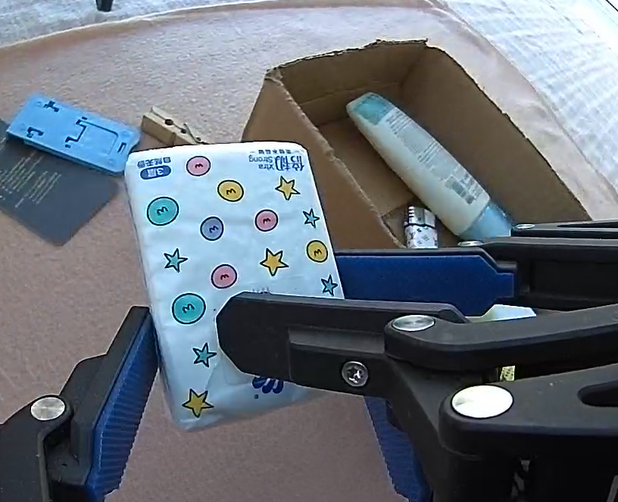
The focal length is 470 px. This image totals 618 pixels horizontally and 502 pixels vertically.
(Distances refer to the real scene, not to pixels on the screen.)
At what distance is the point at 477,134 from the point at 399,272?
24.7cm

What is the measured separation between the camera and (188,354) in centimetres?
10.6

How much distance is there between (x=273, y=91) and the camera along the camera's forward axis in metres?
0.23

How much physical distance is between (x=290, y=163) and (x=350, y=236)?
10.7 cm

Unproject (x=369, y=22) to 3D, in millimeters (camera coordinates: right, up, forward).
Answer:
(66, 230, 433)

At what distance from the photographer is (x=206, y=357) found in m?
0.11

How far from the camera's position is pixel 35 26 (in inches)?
10.88

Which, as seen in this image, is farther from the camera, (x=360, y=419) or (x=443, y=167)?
(x=443, y=167)

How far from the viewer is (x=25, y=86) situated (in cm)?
24.7

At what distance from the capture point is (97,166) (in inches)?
9.34

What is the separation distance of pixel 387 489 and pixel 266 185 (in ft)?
0.58

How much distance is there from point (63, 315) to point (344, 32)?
351 millimetres

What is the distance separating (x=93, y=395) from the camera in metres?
0.08

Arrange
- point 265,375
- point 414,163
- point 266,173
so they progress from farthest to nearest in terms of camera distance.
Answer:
point 414,163 → point 266,173 → point 265,375

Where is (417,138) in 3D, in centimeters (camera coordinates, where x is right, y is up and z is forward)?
(7.4, 7.4, 29.9)

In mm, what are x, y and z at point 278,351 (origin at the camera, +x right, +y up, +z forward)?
(-6, -22, 98)

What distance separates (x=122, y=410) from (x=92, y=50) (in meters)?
0.29

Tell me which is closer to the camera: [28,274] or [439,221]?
[28,274]

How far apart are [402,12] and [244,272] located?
18.48 inches

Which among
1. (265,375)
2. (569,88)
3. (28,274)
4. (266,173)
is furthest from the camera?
(569,88)

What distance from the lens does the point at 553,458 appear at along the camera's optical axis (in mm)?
39

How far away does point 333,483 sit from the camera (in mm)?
209

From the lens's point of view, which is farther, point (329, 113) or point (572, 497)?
point (329, 113)
